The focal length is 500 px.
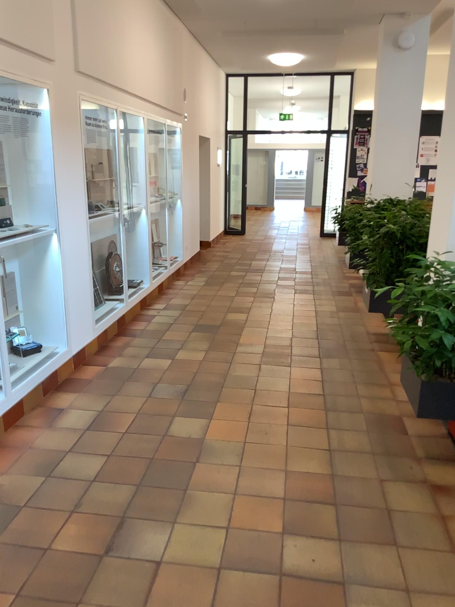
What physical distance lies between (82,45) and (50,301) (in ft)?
6.65

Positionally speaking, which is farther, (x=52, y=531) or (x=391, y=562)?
(x=52, y=531)

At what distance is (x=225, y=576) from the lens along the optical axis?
6.70ft

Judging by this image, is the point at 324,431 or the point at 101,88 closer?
the point at 324,431

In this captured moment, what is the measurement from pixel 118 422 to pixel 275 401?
1.09m

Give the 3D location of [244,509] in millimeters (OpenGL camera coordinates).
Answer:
(86, -1038, -2449)

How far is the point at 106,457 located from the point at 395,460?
1.65 metres

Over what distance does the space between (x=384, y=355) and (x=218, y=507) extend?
2.42 metres

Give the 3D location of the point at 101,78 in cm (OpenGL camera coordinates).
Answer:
(-108, 189, -436)

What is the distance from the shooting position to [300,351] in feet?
14.7

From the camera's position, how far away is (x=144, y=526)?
2326mm

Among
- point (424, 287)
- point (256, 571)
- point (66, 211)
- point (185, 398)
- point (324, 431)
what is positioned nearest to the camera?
point (256, 571)

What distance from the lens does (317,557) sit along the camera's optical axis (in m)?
2.15

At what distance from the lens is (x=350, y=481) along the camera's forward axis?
2.66 m

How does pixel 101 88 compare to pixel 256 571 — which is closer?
pixel 256 571

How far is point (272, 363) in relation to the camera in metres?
4.25

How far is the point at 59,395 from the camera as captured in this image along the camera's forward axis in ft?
11.7

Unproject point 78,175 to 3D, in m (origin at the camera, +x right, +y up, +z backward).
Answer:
(-1.15, 0.94, -3.91)

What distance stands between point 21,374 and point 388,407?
101 inches

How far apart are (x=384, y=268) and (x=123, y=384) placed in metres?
2.48

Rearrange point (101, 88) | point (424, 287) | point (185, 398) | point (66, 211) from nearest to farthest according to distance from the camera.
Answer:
point (424, 287) < point (185, 398) < point (66, 211) < point (101, 88)

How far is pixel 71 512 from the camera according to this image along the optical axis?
2.41 meters

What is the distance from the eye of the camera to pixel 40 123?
3.60m
